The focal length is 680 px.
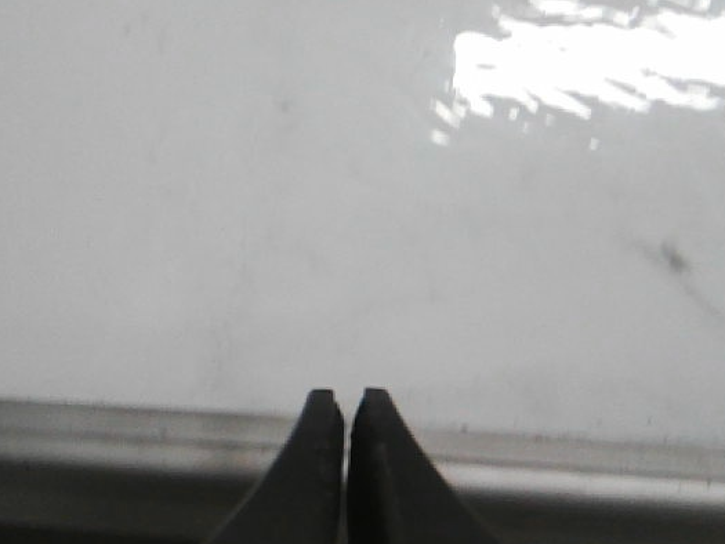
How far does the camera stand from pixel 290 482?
83 millimetres

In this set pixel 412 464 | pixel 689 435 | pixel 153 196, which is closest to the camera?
pixel 412 464

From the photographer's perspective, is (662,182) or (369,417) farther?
(662,182)

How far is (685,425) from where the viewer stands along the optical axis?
0.21 meters

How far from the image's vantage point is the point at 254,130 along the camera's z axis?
9.12 inches

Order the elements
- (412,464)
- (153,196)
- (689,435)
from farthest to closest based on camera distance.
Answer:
(153,196) > (689,435) > (412,464)

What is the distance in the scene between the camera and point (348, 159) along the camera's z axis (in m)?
0.23

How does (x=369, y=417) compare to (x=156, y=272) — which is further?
(x=156, y=272)

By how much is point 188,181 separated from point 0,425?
97 millimetres

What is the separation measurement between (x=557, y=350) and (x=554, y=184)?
5.3cm

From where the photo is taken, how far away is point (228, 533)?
0.236 ft

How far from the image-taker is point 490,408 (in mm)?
212

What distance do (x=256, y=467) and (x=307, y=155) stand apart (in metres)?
0.10

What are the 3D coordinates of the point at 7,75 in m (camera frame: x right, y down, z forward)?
(-0.127, -0.070, 0.240)

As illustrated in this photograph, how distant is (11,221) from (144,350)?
65 mm

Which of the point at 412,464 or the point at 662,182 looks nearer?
the point at 412,464

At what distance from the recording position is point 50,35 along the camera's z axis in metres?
0.24

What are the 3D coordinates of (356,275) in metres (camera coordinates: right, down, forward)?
(-0.002, 0.001, 0.221)

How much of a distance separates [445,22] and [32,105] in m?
0.15

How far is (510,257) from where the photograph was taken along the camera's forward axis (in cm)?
21.9

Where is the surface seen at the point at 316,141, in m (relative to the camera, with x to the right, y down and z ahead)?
(-0.016, -0.044, 0.230)

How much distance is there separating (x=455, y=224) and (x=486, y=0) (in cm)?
8.1

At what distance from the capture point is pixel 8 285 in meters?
0.23
